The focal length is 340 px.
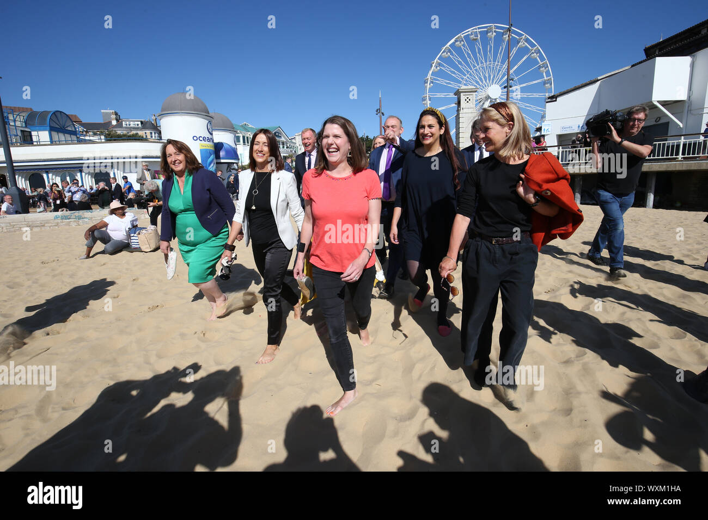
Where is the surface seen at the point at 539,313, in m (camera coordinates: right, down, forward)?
(1.95, 0.56, 3.59)

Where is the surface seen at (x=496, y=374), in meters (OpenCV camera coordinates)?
(1.04, 0.84, 2.50)

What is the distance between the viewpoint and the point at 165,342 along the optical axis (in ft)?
11.4

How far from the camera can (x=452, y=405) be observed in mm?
2414

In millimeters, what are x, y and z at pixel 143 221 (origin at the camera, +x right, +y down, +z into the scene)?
(-7364, -1343, 11969)

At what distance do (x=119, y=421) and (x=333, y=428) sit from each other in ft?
5.09

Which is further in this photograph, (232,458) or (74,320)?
(74,320)

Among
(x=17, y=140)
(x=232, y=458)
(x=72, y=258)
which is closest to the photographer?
(x=232, y=458)

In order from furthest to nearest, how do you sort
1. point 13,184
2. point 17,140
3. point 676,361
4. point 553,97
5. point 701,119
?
point 17,140 > point 553,97 > point 701,119 > point 13,184 > point 676,361

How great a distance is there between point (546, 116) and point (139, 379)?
32.3 meters

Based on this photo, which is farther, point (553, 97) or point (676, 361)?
point (553, 97)

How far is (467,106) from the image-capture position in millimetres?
15031

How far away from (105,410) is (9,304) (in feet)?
11.8

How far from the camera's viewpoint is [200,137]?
15906 millimetres

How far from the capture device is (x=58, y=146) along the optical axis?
98.2ft

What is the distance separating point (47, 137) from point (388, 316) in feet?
158

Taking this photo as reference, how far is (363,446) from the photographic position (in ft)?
6.97

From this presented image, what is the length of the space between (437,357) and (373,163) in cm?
264

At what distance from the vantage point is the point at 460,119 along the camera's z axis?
15227 millimetres

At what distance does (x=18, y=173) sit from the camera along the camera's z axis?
1214 inches

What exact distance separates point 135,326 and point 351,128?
325 cm

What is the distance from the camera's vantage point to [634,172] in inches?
176

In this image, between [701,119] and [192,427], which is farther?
[701,119]
